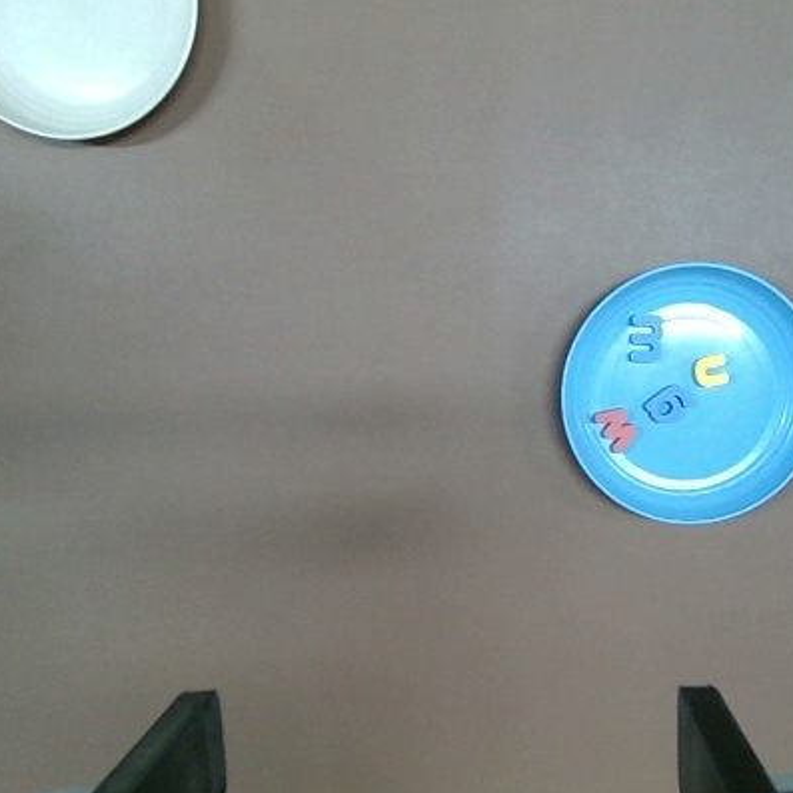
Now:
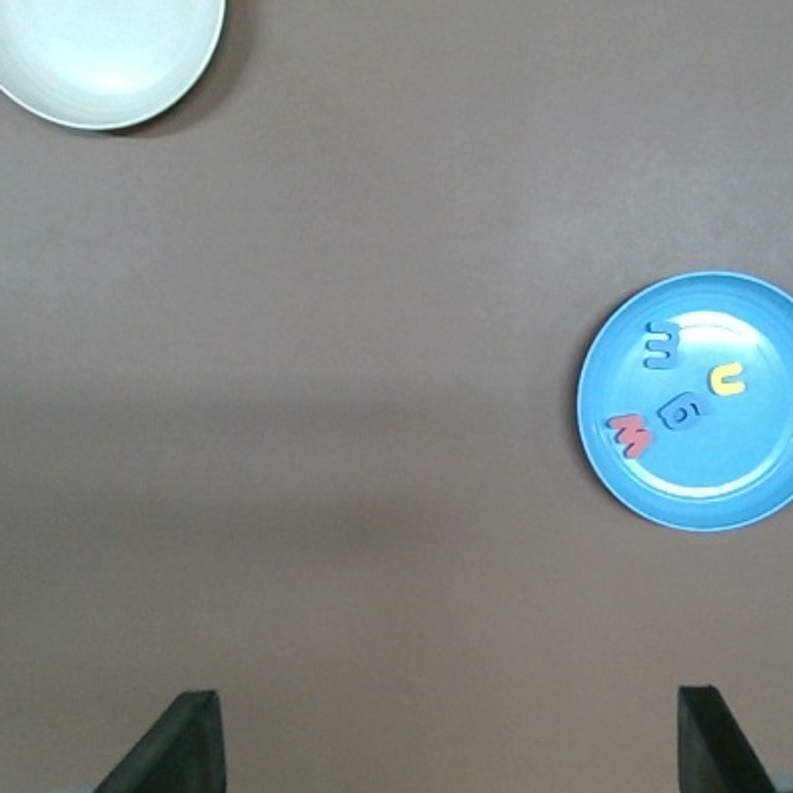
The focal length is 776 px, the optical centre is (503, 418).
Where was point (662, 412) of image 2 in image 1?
[647, 405]
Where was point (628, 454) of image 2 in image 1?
[614, 448]
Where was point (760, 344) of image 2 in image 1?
[744, 335]
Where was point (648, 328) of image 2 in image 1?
[630, 322]
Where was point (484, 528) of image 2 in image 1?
[473, 526]
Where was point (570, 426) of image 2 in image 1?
[555, 422]
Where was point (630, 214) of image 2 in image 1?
[609, 208]
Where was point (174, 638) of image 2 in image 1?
[169, 643]
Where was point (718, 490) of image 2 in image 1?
[705, 482]
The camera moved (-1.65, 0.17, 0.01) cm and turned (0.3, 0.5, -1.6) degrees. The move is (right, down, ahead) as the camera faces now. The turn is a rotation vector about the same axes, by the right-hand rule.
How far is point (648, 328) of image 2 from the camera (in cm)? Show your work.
In image 1: (630, 322)
Lens distortion: small
Without the rotation = (630, 322) rotated by (-0.3, -0.5, 1.6) degrees = (626, 330)
Shift in x = 626 - 648 = -22 px
Pixels from centre = 626 - 503 = 123 px
Depth = (focal length · move right - pixels from centre · move ahead) / shift = (776 · (-1.65) - 123 · 0.01) / (-22) = (-1280.4 - 1.23) / (-22) = -1281.63 / (-22) = 58.3 cm
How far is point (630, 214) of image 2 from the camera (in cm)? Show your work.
In image 1: (609, 208)
Lens distortion: small
Without the rotation = (609, 208) rotated by (-0.3, -0.5, 1.6) degrees = (608, 216)
Shift in x = 608 - 630 = -22 px
Pixels from centre = 608 - 503 = 105 px
Depth = (focal length · move right - pixels from centre · move ahead) / shift = (776 · (-1.65) - 105 · 0.01) / (-22) = (-1280.4 - 1.05) / (-22) = -1281.45 / (-22) = 58.2 cm
